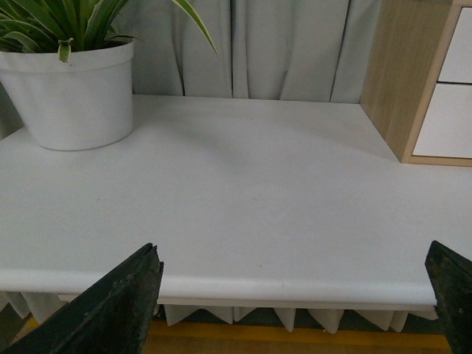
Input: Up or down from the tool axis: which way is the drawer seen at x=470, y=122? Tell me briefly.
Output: Move the gripper down.
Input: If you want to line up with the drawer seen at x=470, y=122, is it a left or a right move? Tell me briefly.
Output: Right, judging by the image.
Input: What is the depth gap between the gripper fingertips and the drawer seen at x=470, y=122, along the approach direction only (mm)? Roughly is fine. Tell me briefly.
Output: The drawer seen at x=470, y=122: 327 millimetres.
